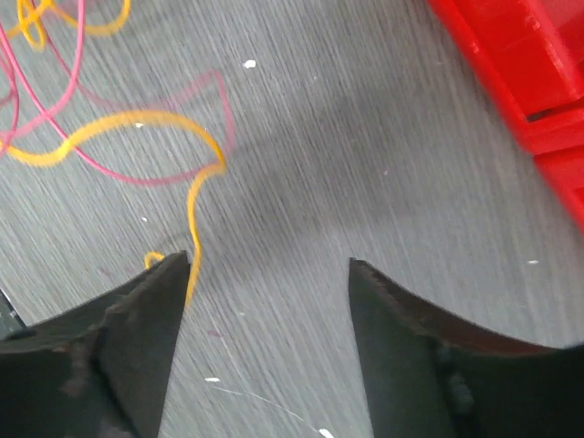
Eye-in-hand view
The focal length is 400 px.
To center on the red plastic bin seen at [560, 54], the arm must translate right.
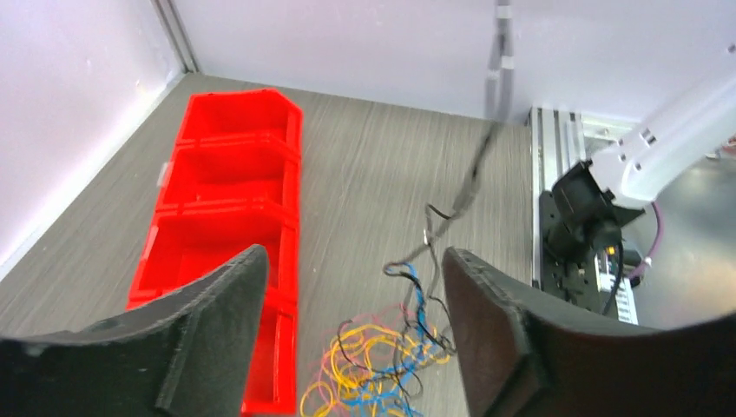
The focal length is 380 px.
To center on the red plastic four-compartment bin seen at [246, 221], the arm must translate left.
